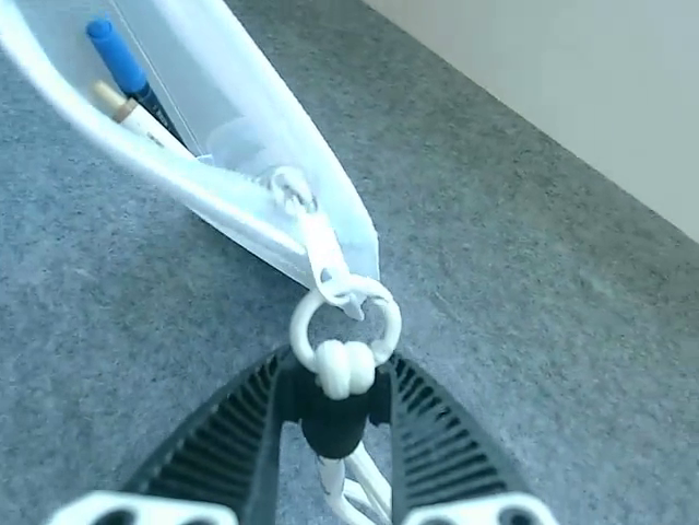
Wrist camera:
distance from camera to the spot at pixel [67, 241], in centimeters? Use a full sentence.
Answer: The spot at pixel [67, 241] has a depth from the camera of 27.9 cm.
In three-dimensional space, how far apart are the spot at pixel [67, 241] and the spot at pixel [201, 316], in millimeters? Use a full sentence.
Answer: Between the spot at pixel [67, 241] and the spot at pixel [201, 316], the distance is 90 mm.
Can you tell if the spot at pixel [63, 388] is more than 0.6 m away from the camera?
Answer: no
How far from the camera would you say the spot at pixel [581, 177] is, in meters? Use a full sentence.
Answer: Along the camera's viewing axis, the spot at pixel [581, 177] is 0.426 m out.
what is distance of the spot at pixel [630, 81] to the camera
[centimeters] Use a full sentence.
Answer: The distance from the camera to the spot at pixel [630, 81] is 39.3 cm.
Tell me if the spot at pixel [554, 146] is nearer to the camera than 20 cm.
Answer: no
